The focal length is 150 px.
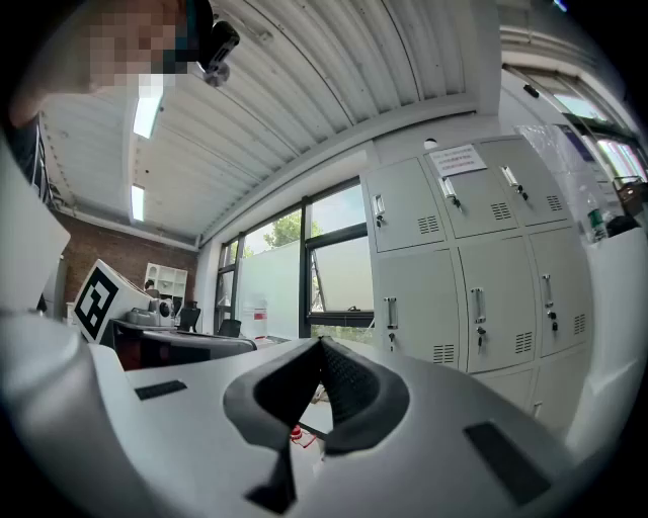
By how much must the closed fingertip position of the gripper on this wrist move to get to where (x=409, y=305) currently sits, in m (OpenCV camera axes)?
(0.298, 0.090, 0.359)

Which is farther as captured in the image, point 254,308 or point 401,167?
point 254,308

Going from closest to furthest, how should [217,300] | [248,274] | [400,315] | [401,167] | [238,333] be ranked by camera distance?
1. [400,315]
2. [401,167]
3. [238,333]
4. [248,274]
5. [217,300]

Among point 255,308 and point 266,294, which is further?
point 266,294

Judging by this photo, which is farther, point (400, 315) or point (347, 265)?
point (347, 265)

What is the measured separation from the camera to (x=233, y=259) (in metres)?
2.946

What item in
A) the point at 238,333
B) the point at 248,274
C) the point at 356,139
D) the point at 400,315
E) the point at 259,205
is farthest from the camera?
the point at 248,274

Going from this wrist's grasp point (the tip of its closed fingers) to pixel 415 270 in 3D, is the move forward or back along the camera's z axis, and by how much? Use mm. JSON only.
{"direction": "forward", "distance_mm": 373}

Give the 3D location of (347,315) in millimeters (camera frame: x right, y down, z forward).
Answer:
(224, 476, 1332)

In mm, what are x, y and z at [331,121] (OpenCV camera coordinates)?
(88, -1436, 1230)

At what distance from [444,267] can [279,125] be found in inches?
72.76

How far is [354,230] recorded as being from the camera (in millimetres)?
1442

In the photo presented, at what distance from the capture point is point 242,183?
77.60 inches

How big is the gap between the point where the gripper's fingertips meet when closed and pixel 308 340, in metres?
0.006

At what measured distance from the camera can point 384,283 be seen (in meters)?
0.532

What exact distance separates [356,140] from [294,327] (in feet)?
7.061

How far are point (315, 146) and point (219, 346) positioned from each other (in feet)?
6.497

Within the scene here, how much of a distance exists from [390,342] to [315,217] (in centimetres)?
170.4

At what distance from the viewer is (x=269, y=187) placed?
6.133 feet

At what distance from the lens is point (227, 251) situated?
3.214 metres

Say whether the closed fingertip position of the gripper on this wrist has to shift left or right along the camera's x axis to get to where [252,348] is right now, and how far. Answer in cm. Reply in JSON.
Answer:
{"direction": "left", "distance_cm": 6.0}

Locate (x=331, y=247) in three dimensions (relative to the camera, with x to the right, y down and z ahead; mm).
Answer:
(96, -170, 1686)

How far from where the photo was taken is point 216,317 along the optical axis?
9.251 feet

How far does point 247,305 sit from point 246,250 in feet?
5.711

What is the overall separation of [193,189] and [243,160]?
1.104 metres

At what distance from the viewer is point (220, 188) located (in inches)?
78.28

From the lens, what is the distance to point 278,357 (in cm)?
7.5
